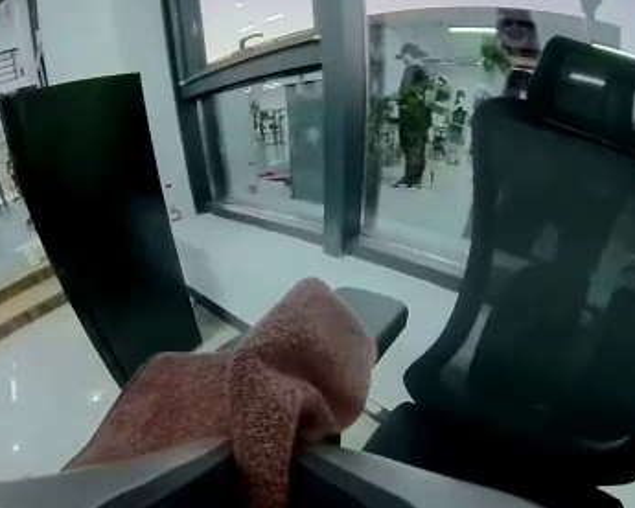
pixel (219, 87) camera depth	111 cm.
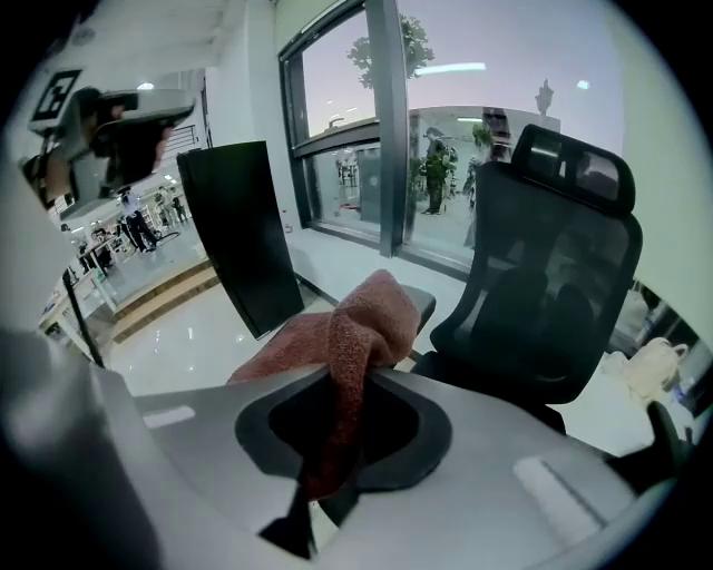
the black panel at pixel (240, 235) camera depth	68 cm.
